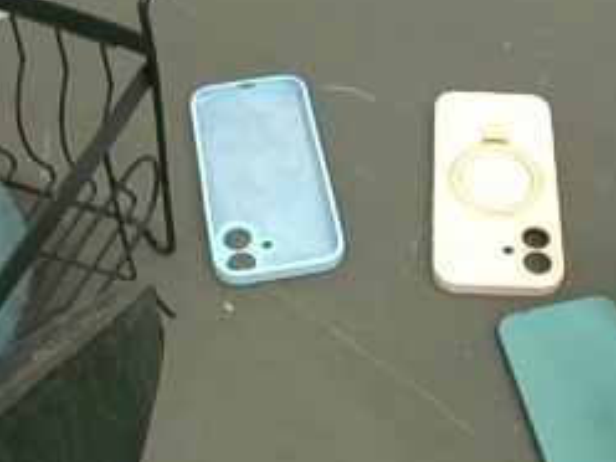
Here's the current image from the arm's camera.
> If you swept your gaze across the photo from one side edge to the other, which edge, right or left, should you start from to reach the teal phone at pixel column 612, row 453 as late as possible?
left
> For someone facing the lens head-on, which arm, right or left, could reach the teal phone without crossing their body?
left
